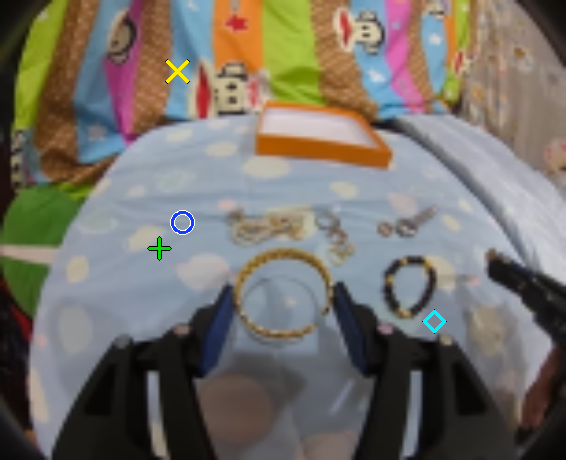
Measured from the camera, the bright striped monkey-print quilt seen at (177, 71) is 38 cm away.
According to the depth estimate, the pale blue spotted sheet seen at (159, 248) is 17 cm from the camera.
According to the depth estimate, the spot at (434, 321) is 14 cm from the camera.
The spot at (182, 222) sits 20 cm from the camera.
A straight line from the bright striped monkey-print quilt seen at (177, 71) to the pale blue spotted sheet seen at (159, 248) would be 48 cm long.
